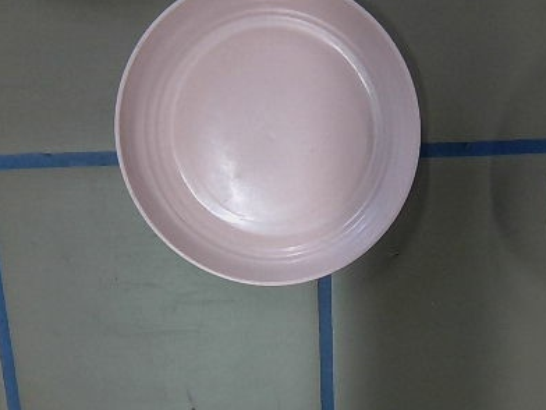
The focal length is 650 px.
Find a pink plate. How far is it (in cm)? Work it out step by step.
Pixel: (268, 124)
Edges: (116, 128), (418, 128)
Size in pixels = 418 - 116 = 302 px
True size: about 20.4 cm
Depth = focal length * true size / size in pixels = 650 * 20.4 / 302 = 43.9 cm
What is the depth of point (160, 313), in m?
0.495
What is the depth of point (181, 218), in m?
0.472
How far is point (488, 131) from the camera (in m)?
0.456
